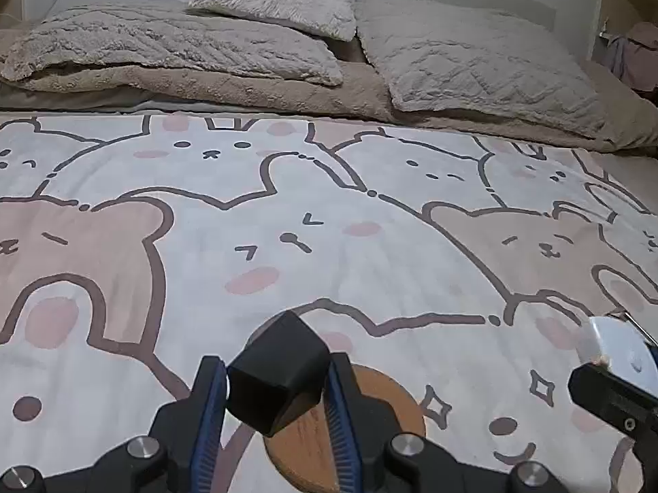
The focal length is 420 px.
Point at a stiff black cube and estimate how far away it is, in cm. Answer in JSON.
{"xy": [276, 379], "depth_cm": 10.6}
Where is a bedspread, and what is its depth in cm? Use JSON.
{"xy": [76, 256], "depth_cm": 35.6}
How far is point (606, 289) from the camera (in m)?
0.37
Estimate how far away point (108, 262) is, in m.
0.35
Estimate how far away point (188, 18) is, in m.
0.74
